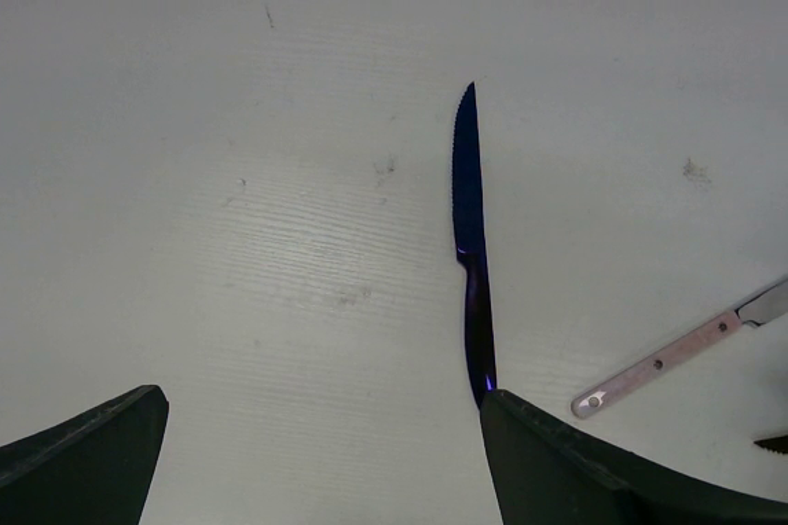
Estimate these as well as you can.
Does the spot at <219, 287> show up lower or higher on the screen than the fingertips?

higher

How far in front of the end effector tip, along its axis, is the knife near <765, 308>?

6 in

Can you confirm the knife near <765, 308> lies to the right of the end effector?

yes

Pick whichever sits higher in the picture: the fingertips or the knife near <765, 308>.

the knife near <765, 308>

